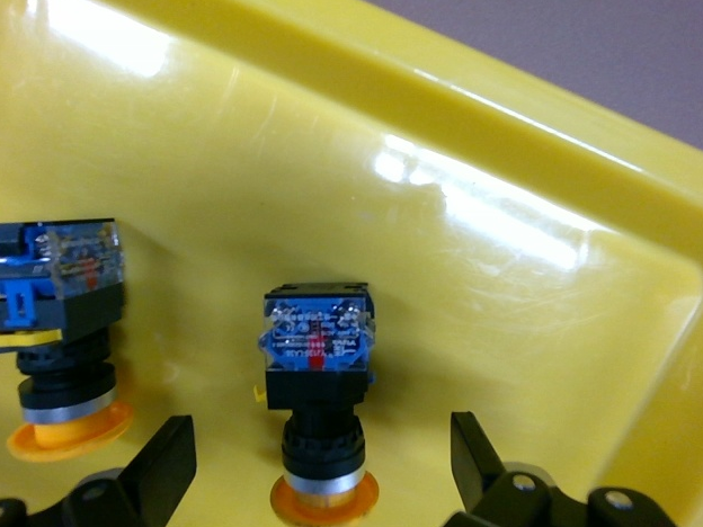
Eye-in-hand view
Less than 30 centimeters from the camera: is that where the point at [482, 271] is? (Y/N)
Y

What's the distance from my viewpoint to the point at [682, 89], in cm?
14.4 centimeters

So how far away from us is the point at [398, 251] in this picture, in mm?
158 millimeters

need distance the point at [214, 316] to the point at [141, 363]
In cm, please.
3.7 centimeters

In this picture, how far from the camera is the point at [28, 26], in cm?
15.6 centimeters

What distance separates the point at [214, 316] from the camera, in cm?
16.7 centimeters

